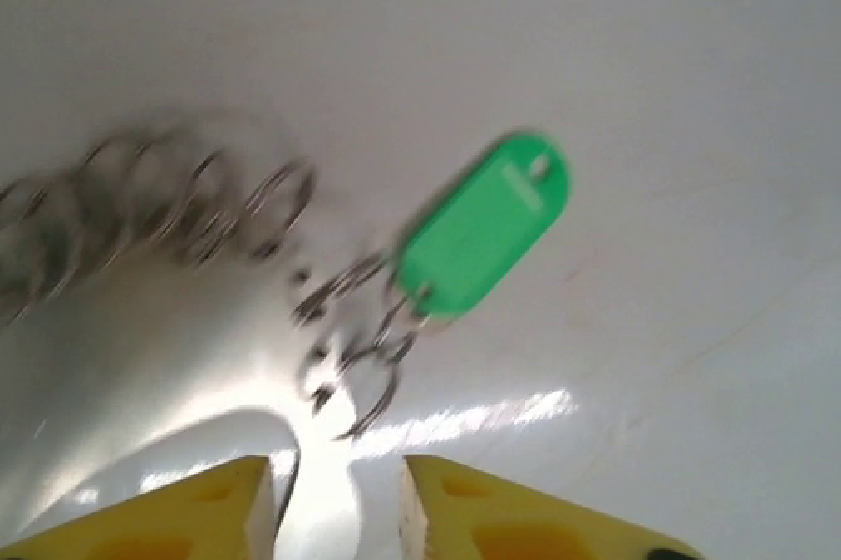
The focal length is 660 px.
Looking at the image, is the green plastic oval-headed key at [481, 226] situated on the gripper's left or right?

Right

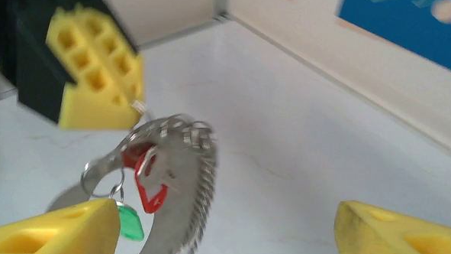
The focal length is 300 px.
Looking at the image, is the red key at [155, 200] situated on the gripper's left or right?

Left

